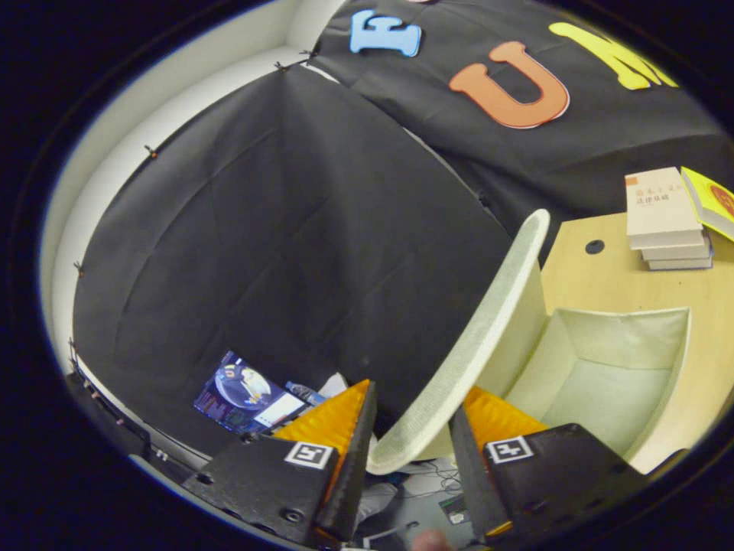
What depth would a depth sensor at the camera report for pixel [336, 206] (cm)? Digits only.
84.7
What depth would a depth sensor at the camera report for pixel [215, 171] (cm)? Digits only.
77.3
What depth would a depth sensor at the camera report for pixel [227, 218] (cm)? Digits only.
79.5
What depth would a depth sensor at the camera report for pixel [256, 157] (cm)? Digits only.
79.3
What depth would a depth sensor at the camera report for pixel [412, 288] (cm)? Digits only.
90.6
